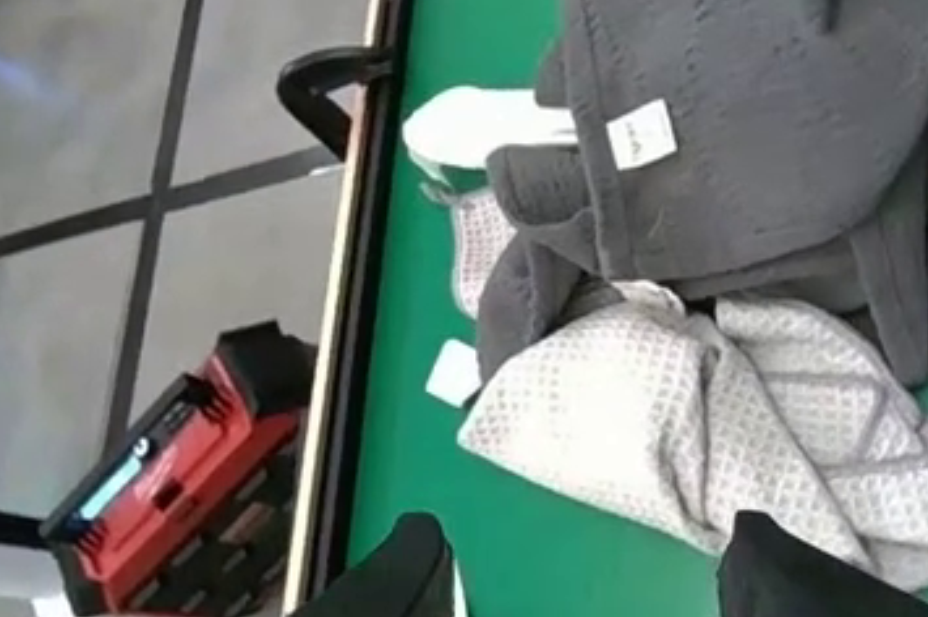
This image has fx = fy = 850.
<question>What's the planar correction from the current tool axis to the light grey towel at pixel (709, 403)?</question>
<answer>right 9 cm, down 8 cm</answer>
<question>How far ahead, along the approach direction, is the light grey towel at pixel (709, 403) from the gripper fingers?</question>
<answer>28 cm</answer>
